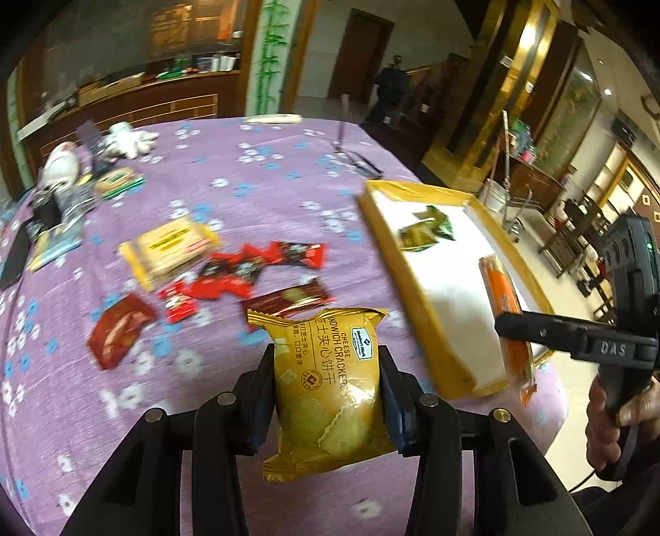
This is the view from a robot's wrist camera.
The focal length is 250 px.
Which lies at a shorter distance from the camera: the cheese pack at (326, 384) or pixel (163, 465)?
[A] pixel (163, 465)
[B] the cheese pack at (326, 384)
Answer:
[A] pixel (163, 465)
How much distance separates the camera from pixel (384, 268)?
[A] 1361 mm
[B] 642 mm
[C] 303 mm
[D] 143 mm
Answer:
[C] 303 mm
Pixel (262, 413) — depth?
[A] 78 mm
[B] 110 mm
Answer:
[A] 78 mm
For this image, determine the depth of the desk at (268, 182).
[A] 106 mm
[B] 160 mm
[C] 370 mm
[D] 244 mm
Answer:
[C] 370 mm
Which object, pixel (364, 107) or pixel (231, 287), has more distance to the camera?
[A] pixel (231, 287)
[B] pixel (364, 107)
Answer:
[B] pixel (364, 107)
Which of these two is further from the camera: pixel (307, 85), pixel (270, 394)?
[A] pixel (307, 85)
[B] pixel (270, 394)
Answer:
[A] pixel (307, 85)
